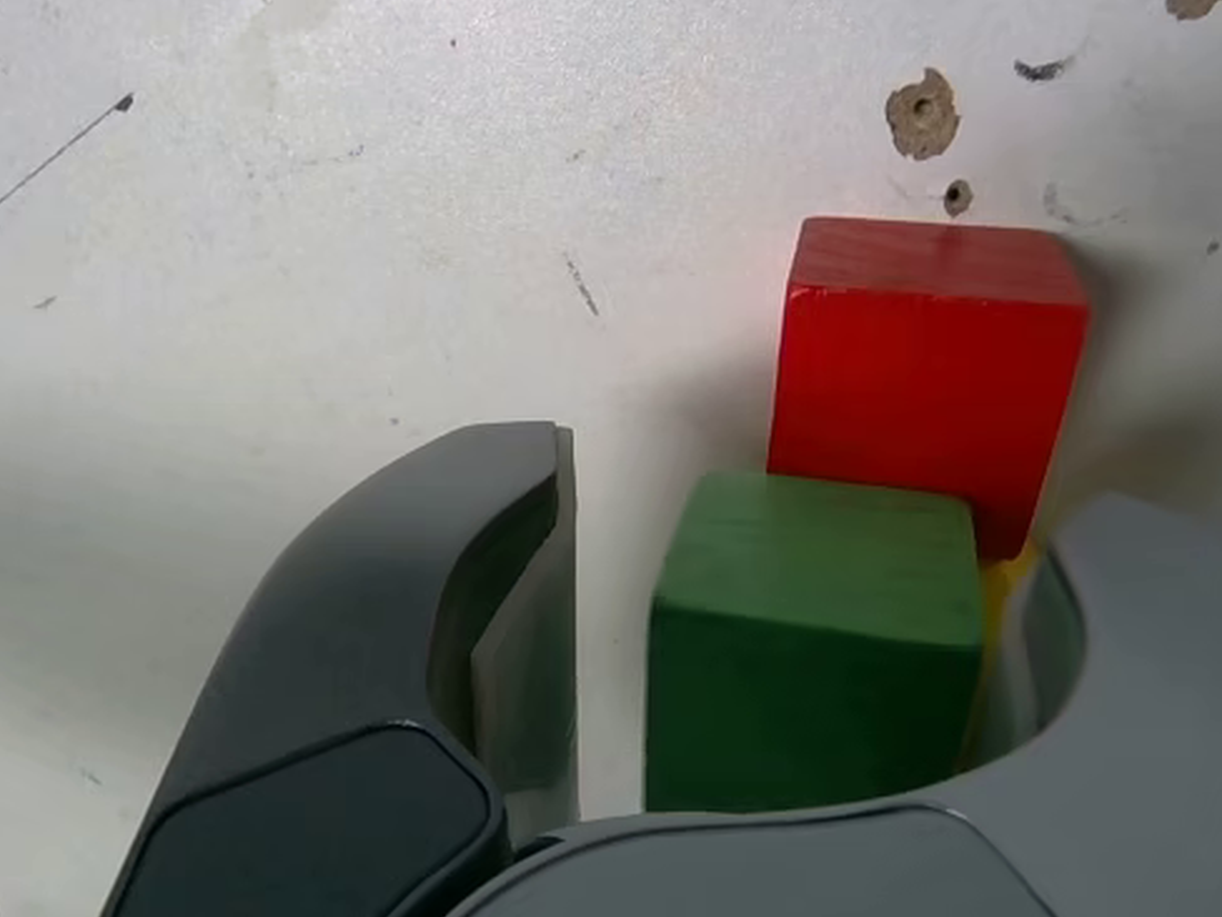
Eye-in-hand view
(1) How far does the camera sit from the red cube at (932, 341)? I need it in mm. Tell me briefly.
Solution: The red cube at (932, 341) sits 130 mm from the camera.
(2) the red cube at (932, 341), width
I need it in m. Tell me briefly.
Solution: The width of the red cube at (932, 341) is 0.038 m.
